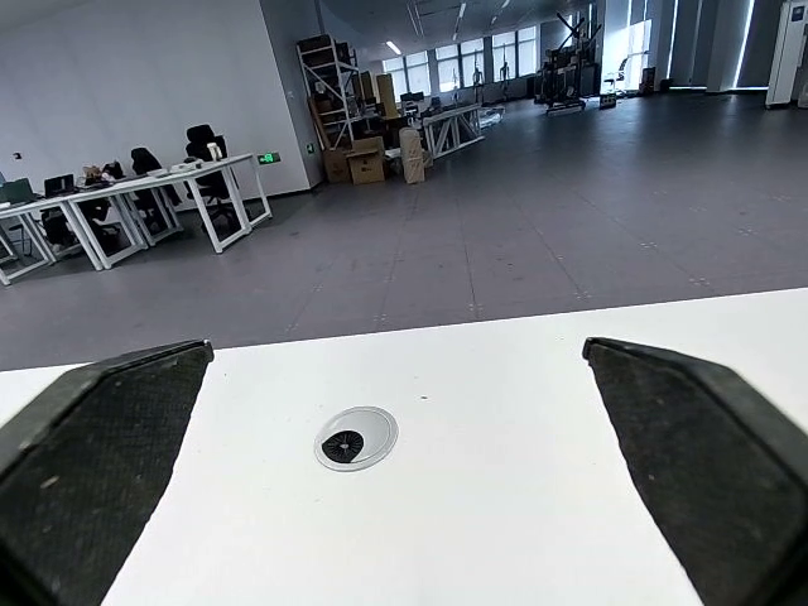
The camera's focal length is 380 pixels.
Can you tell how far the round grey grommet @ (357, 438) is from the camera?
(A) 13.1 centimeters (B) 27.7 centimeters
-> B
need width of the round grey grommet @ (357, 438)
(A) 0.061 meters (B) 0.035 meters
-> A
